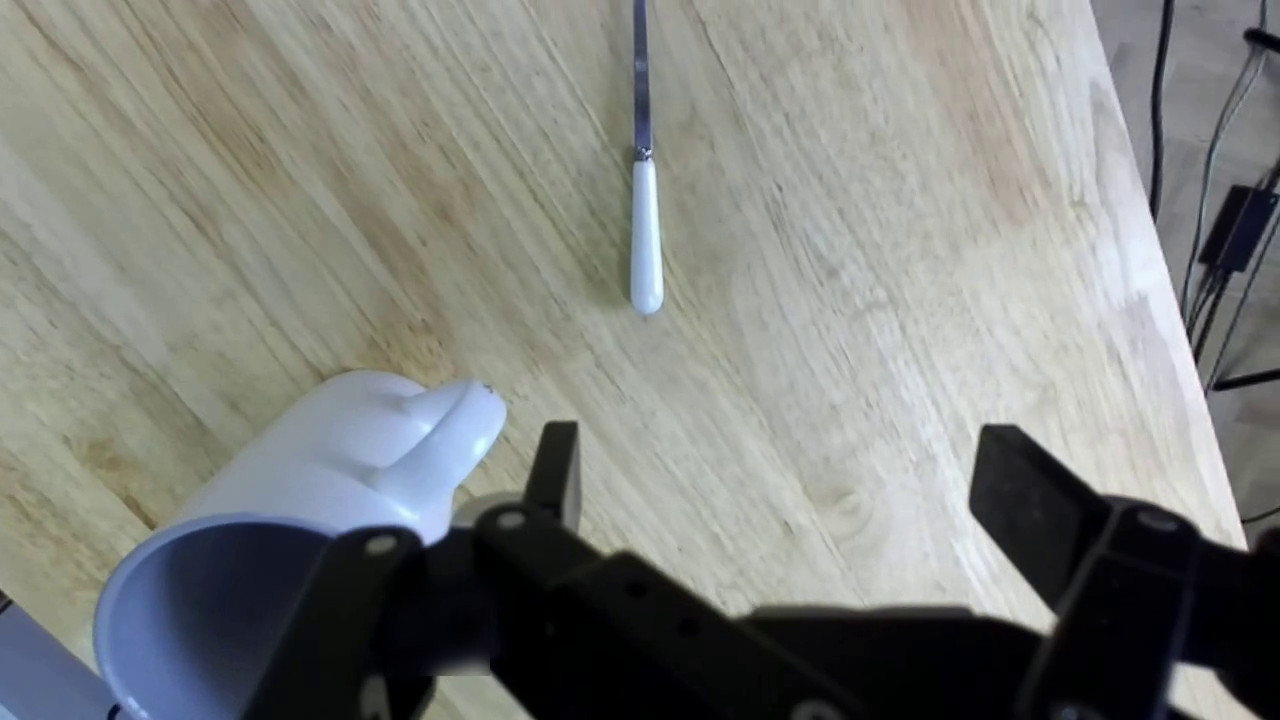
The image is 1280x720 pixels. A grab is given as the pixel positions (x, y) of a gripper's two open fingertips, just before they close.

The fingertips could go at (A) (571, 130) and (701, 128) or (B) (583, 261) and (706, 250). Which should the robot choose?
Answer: B

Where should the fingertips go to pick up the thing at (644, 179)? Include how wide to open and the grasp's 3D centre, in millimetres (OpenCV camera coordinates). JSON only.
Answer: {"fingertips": [[580, 216], [707, 234]], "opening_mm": 52, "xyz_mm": [1, -56, 295]}

